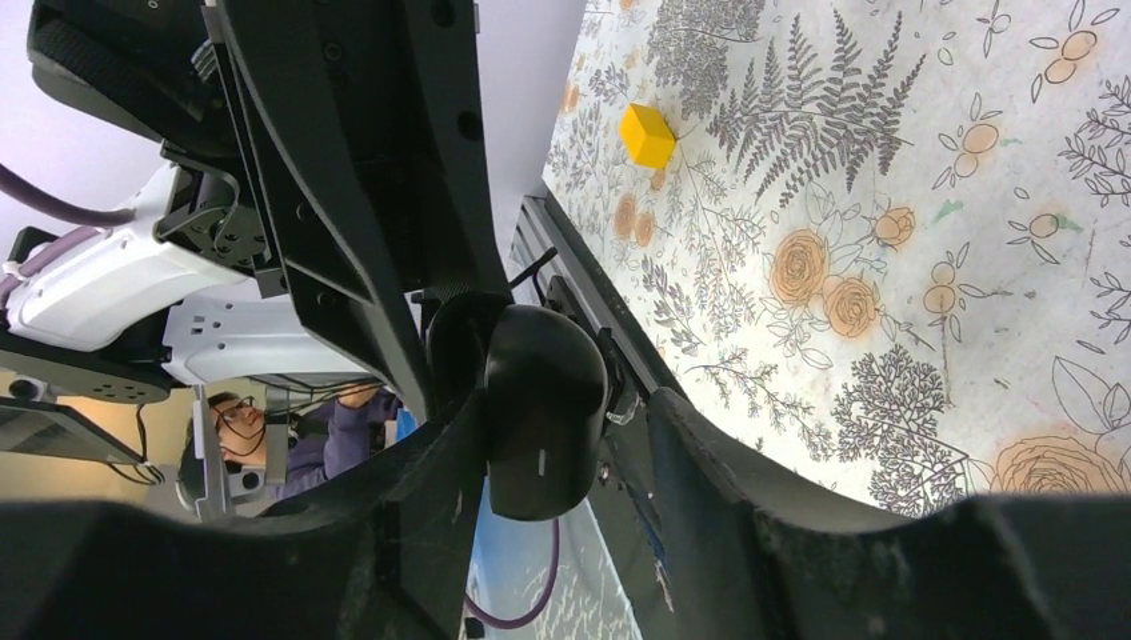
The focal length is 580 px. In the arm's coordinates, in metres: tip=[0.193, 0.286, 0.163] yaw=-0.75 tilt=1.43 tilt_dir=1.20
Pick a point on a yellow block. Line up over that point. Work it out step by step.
Yellow block: at (647, 134)
Spot straight below the gripper: (980, 422)
Offset right in the picture: about -0.173 m
Offset up in the picture: about 0.225 m
Picture right, in the arm's axes = (cos(yaw), sin(yaw)) = (cos(-0.75), sin(-0.75)) = (0.732, -0.682)
Picture up, in the arm's axes = (-sin(yaw), cos(yaw)) = (0.682, 0.732)
Move = offset right * picture right + offset up * picture up = -0.173 * (0.732, -0.682) + 0.225 * (0.682, 0.732) = (0.027, 0.283) m
Target = tip + move = (0.193, 0.286) + (0.027, 0.283) = (0.220, 0.569) m
Length of the move = sqrt(0.027^2 + 0.283^2) = 0.284 m
Already lined up (within 0.02 m)? 0.284 >= 0.02, so no
